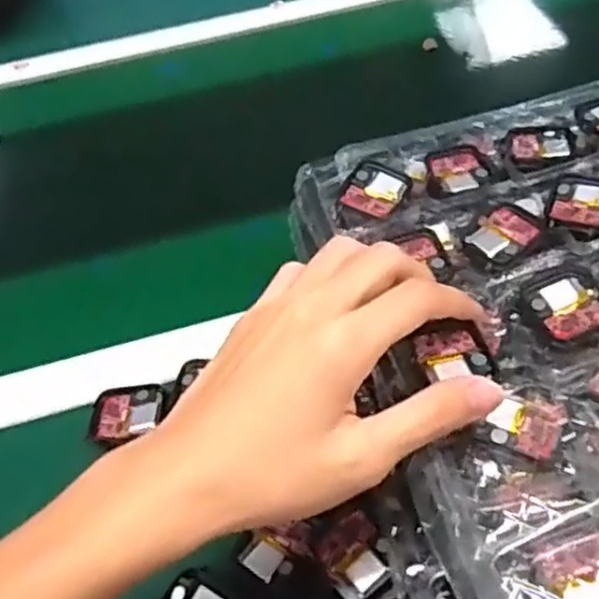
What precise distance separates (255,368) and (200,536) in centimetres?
6.7

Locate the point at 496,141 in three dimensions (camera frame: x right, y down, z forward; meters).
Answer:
(0.129, -0.103, 0.467)

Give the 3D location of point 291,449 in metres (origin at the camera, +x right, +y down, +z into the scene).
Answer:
(-0.002, 0.059, 0.303)

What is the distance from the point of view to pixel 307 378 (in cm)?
30.9

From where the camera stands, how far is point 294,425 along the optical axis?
0.306 metres

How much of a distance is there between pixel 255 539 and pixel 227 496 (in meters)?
0.117

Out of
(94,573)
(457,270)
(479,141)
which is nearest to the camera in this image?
(94,573)

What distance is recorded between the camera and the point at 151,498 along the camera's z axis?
0.996 ft

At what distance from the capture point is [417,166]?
1.534 ft

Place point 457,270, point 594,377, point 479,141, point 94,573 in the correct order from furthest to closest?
1. point 479,141
2. point 457,270
3. point 594,377
4. point 94,573

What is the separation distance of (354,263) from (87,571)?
0.161 m

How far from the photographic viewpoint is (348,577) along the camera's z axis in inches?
14.59

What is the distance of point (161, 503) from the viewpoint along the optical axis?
0.988ft

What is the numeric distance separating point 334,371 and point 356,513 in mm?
115

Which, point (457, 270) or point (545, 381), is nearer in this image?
point (545, 381)

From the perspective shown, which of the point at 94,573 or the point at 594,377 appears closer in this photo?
the point at 94,573

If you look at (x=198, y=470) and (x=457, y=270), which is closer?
(x=198, y=470)

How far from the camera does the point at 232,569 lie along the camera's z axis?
395 millimetres

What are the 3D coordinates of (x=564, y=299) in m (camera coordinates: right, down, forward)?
(0.136, 0.000, 0.369)

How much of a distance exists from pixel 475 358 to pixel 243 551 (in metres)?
0.158

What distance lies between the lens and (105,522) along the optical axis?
0.301 meters

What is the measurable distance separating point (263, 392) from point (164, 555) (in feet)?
0.230

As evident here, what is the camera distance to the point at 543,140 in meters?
0.456
